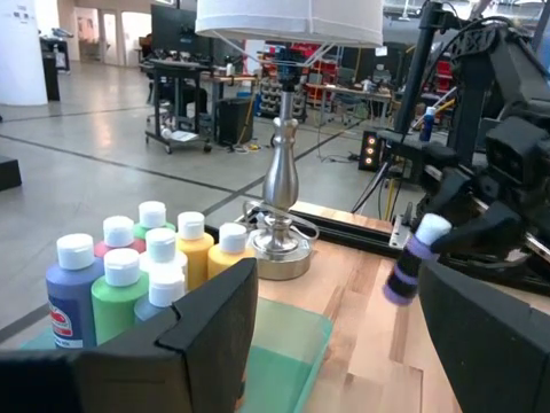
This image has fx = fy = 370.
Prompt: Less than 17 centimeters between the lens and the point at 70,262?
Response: No

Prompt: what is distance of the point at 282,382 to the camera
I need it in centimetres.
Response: 41 centimeters

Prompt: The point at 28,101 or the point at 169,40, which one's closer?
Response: The point at 169,40

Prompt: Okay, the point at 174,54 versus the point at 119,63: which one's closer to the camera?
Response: The point at 174,54

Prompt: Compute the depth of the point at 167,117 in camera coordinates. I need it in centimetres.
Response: 469 centimeters

